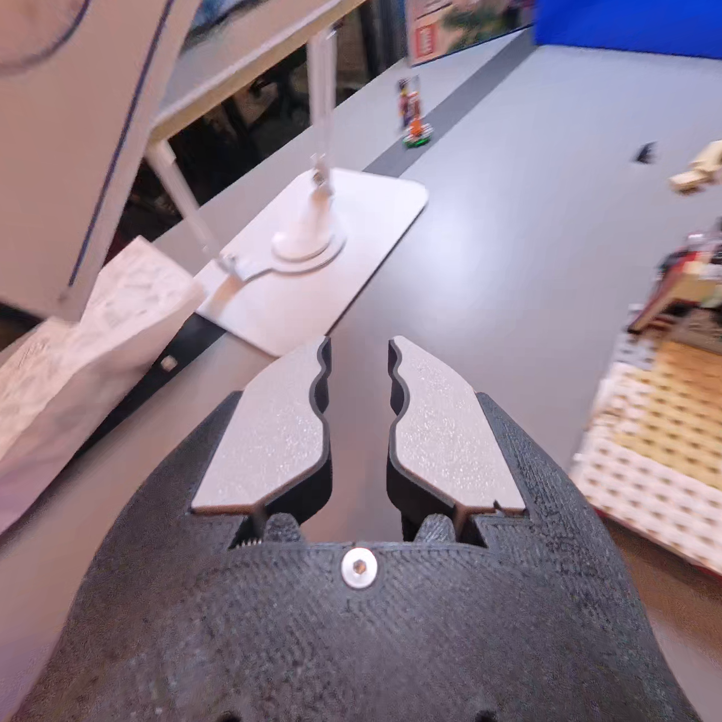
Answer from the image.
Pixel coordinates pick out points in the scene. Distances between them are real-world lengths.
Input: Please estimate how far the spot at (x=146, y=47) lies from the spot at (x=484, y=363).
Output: 8.1 inches
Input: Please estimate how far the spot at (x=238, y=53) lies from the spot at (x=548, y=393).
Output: 9.3 inches
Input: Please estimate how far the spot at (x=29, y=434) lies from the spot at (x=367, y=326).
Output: 9.3 inches
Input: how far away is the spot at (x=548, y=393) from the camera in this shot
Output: 7.3 inches
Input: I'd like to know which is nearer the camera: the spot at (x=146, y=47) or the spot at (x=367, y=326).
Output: the spot at (x=146, y=47)
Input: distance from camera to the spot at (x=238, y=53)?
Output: 5.3 inches
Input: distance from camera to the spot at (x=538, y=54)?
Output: 15.3 inches
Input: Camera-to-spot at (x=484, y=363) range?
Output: 8.0 inches
